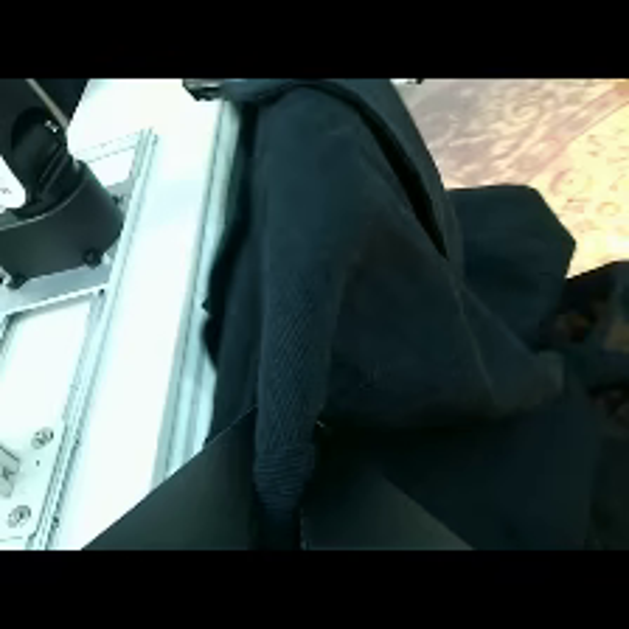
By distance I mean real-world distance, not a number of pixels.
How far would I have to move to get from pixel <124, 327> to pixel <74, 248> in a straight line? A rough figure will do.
Approximately 122 millimeters
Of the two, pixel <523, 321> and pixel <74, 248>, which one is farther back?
Pixel <74, 248>
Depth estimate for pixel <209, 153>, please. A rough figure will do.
Approximately 809 millimeters
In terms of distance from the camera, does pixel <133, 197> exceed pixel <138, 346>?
Yes
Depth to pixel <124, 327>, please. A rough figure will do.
Approximately 643 millimeters
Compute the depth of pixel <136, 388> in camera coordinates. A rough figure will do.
Approximately 582 millimeters
